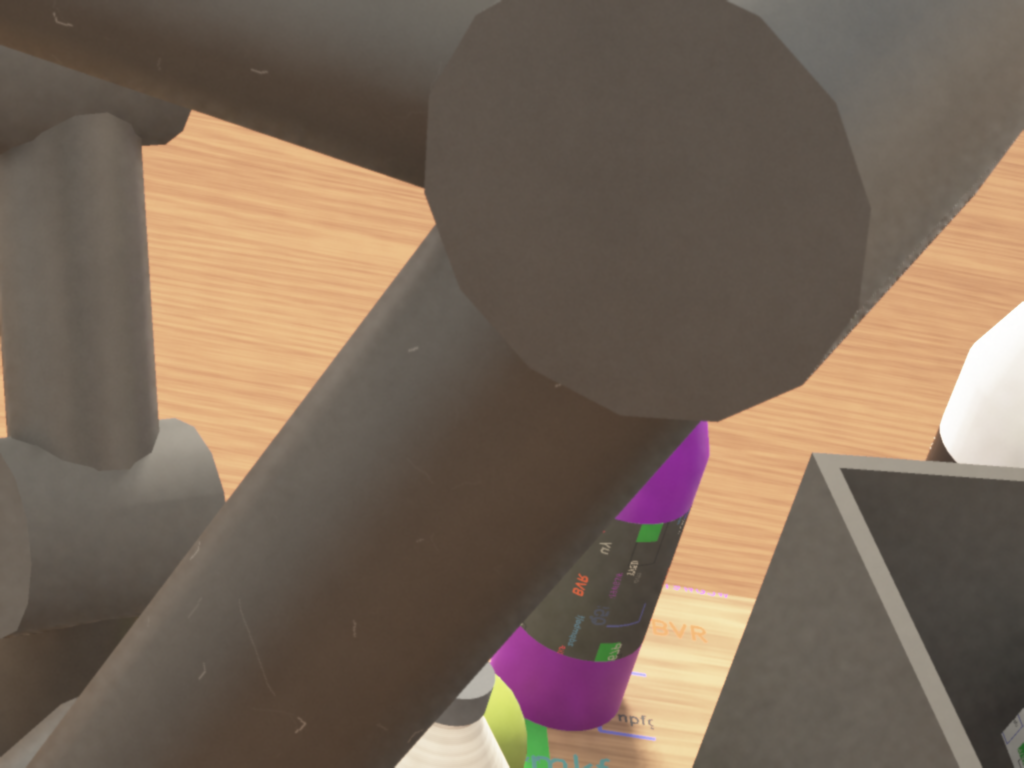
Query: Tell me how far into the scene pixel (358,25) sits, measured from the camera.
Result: 0.69 meters
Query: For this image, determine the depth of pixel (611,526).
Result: 1.28 meters
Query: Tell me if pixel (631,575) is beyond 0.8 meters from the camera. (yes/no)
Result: yes
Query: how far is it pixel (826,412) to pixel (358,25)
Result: 2.28 meters
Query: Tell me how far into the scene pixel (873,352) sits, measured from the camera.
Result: 3.06 meters
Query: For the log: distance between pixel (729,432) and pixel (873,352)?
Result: 0.25 meters
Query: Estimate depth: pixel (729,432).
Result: 2.87 meters
